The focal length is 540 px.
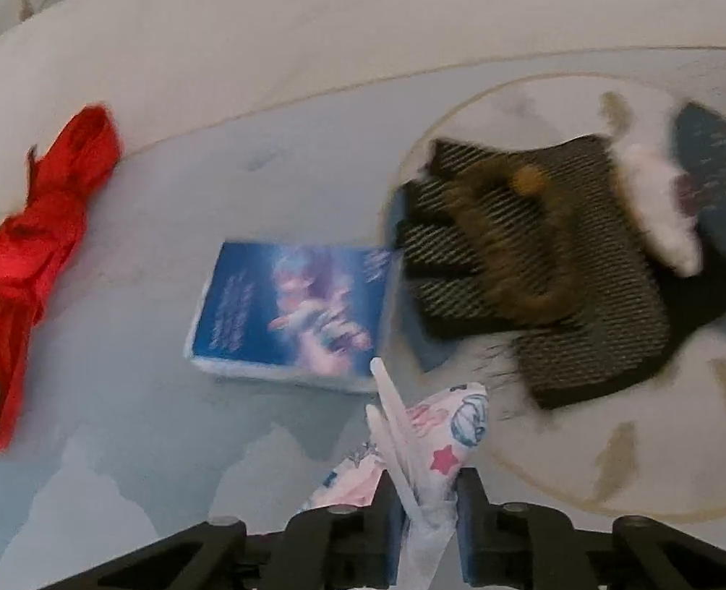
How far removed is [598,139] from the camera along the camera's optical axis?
8.86 inches

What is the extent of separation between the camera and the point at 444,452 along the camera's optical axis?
128 mm

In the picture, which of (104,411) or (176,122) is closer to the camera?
(104,411)

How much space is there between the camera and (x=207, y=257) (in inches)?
9.72

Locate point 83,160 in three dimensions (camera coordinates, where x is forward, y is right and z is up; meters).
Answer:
(0.256, -0.150, 0.074)

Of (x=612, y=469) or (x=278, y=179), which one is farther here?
(x=278, y=179)

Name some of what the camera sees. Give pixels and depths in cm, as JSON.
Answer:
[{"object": "blue-covered packet", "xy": [296, 314], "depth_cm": 19.3}, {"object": "red knotted cloth", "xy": [25, 263], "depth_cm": 22.1}, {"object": "table", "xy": [159, 422], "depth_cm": 21.1}, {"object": "printed face mask", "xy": [434, 444], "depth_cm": 13.0}]

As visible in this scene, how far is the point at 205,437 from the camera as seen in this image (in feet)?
0.672

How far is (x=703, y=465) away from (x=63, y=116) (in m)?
0.427

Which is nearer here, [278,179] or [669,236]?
[669,236]

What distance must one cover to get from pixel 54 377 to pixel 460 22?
1.011 feet

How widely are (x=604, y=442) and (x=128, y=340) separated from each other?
0.678ft

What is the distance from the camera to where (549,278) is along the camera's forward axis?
21.2 centimetres

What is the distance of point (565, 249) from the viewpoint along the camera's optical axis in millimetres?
209

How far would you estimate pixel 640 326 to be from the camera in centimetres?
19.4

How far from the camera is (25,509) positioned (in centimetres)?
19.9

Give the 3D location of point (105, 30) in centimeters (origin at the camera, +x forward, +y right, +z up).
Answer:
(37.9, -21.9, 22.5)

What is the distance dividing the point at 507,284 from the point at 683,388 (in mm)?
84
